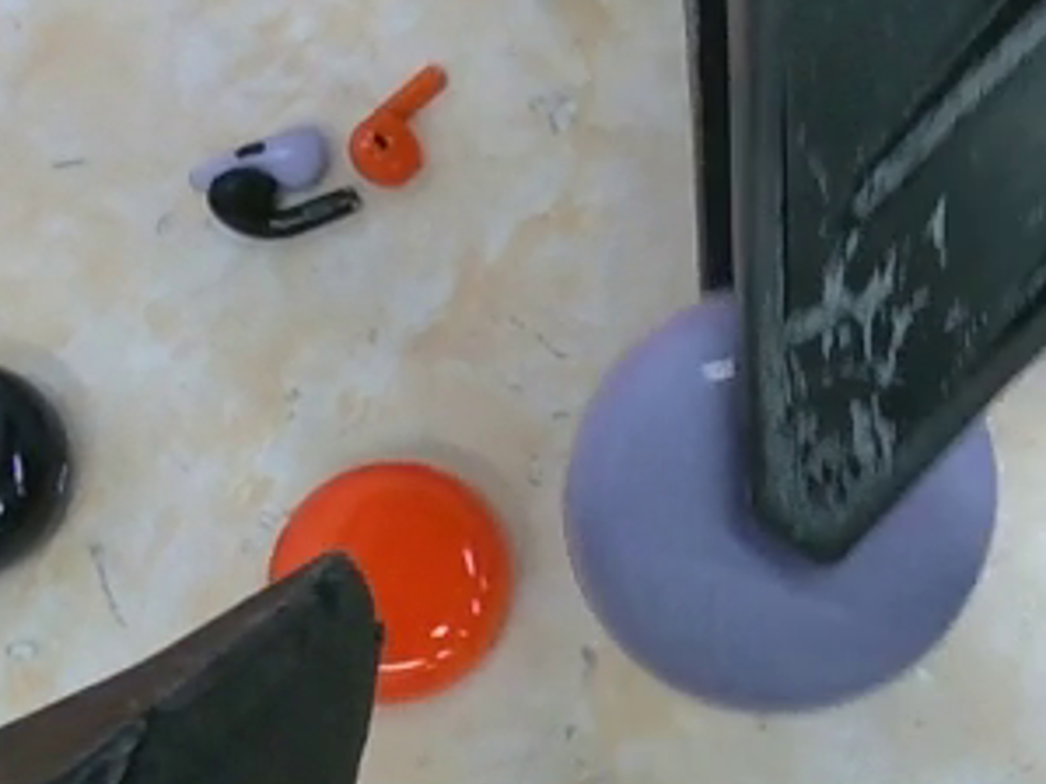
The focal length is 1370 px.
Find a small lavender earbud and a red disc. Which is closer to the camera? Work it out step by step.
Small lavender earbud: pixel (295, 155), depth ~ 31.0 cm
Red disc: pixel (425, 540), depth ~ 27.2 cm
Compare the depths: 27.2 < 31.0
Closer: red disc
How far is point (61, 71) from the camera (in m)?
0.332
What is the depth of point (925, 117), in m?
0.129
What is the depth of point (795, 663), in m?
0.150
